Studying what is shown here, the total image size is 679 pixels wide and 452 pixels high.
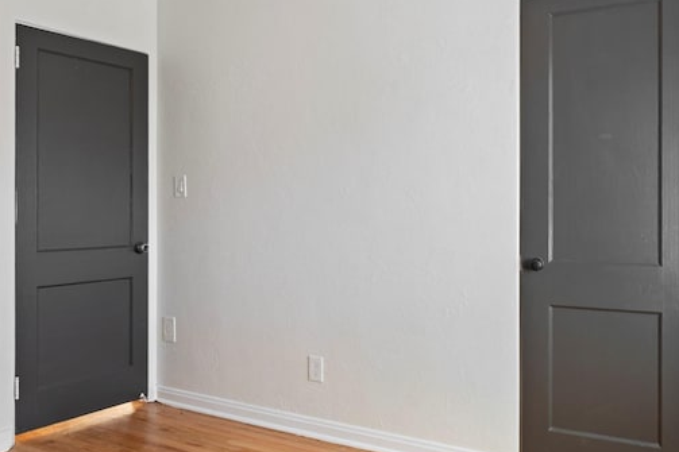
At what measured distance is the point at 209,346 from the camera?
12.4 feet

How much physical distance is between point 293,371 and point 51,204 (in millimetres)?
1528

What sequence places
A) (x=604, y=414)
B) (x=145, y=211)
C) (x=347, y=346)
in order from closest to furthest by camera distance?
(x=604, y=414) < (x=347, y=346) < (x=145, y=211)

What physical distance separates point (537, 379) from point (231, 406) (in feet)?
5.60

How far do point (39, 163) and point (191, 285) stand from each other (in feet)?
3.56

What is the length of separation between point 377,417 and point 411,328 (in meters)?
0.48

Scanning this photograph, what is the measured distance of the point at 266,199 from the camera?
3.57m

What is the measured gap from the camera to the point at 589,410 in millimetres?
2775

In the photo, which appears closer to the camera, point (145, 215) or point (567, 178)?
point (567, 178)

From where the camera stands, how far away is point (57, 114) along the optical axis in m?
3.38

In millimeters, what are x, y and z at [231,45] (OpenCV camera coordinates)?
(-608, -1018, 3681)

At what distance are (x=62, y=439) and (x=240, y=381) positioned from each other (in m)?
0.95

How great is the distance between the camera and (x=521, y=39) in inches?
112

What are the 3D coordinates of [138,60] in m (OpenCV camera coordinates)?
(-1.18, -0.98, 3.83)

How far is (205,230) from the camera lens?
3799 millimetres

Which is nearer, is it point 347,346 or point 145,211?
point 347,346

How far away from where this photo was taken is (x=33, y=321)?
10.8 feet

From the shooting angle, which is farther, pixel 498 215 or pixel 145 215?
pixel 145 215

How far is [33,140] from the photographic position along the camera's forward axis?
10.7ft

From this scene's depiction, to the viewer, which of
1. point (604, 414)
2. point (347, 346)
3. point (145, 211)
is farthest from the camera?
point (145, 211)

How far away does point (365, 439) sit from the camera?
10.7 feet

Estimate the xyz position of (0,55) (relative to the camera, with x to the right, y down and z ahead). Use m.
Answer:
(-1.62, -0.82, 3.10)

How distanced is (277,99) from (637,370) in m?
2.14
